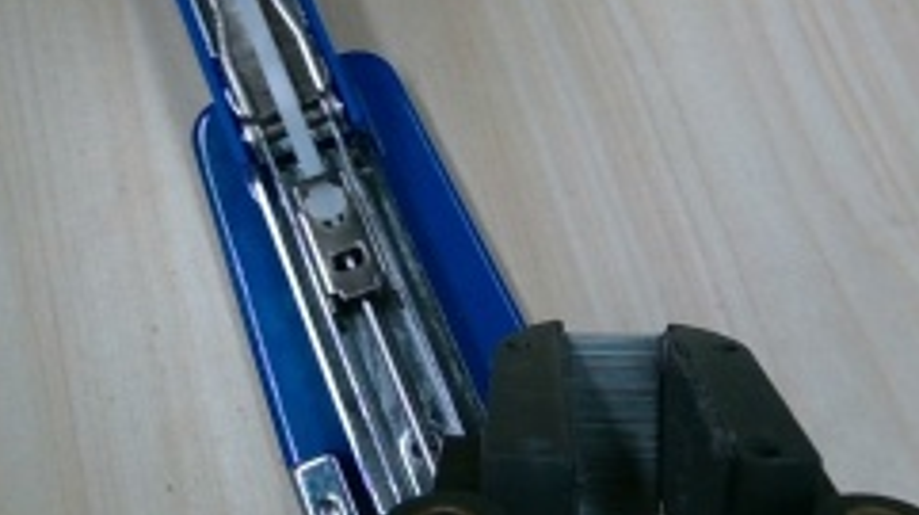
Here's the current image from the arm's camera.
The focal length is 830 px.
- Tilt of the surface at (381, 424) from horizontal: 11°
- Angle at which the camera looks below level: 71°
